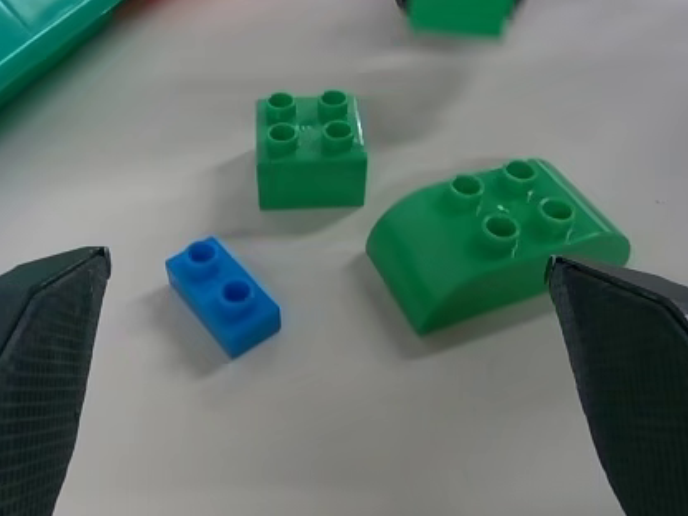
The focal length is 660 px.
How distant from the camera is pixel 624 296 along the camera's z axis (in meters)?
0.086

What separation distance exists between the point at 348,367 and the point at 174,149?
3.93 inches

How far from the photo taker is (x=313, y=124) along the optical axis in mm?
195

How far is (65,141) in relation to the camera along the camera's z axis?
0.702 feet

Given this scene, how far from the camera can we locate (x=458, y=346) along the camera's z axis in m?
0.160

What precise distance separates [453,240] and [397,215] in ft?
0.057

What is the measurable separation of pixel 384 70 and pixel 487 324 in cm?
11.2

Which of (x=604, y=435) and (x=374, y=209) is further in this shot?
(x=374, y=209)

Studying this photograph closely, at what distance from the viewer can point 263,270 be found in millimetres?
178

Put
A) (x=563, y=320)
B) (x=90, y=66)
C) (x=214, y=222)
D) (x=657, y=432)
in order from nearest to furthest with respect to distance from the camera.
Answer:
(x=657, y=432) < (x=563, y=320) < (x=214, y=222) < (x=90, y=66)

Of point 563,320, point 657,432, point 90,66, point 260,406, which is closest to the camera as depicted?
point 657,432

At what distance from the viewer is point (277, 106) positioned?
20.1 centimetres

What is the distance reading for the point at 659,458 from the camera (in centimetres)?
7.9

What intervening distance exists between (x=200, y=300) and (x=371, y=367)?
4.5 cm

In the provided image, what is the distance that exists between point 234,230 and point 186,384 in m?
0.052

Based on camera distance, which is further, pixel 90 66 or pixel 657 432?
pixel 90 66

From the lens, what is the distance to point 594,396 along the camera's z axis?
93mm

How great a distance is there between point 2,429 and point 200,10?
0.246 m

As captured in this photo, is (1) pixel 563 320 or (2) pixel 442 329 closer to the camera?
(1) pixel 563 320

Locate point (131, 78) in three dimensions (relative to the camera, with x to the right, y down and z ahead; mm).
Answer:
(-80, -68, 239)

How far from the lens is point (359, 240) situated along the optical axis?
186mm

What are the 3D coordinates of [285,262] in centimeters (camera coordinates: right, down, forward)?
(-1.6, 0.1, 18.0)

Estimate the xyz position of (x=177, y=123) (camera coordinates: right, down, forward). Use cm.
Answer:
(-5.7, -4.6, 21.9)
